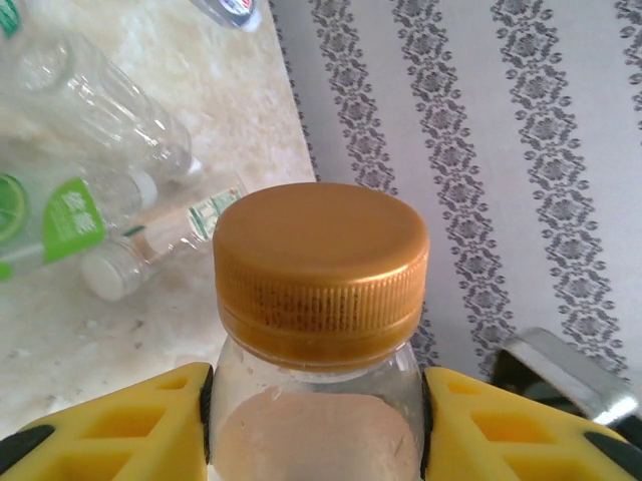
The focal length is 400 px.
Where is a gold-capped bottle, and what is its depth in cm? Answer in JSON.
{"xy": [322, 263], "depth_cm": 6.3}
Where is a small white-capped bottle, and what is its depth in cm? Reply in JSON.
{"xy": [121, 265], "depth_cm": 27.2}
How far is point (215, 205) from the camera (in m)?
0.345
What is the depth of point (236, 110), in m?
0.497
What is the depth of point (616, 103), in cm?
51.5
